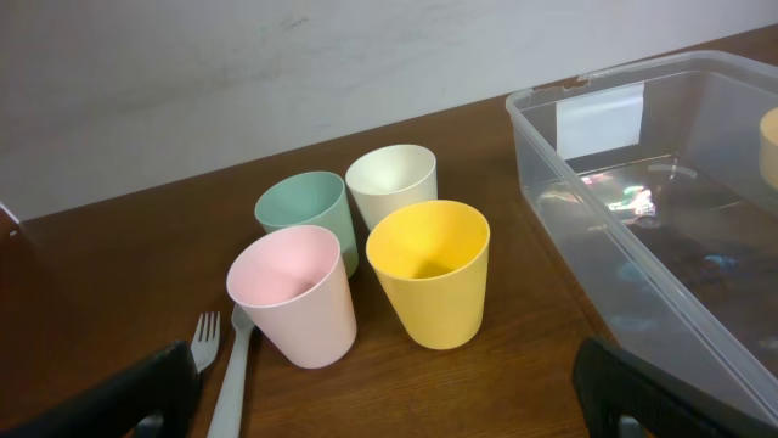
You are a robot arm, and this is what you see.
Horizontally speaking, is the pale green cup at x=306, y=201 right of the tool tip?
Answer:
Nope
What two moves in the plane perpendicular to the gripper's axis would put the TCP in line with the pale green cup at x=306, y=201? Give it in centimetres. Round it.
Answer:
left by 8, down by 7
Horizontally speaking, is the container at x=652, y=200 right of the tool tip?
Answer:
Yep
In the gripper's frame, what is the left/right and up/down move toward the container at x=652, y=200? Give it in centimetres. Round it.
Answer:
right by 24, down by 7
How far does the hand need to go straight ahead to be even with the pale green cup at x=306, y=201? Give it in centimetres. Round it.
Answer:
27
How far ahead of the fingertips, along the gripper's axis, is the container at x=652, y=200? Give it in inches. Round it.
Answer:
10
